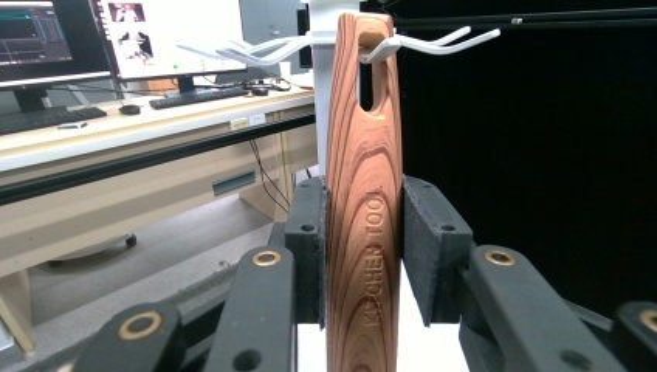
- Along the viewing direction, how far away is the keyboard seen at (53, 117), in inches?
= 54.8
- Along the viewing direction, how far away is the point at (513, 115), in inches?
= 38.1
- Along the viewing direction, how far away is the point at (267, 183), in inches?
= 72.4
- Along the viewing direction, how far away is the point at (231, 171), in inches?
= 65.3
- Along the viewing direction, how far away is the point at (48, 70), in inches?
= 55.3
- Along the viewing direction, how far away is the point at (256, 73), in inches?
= 84.9
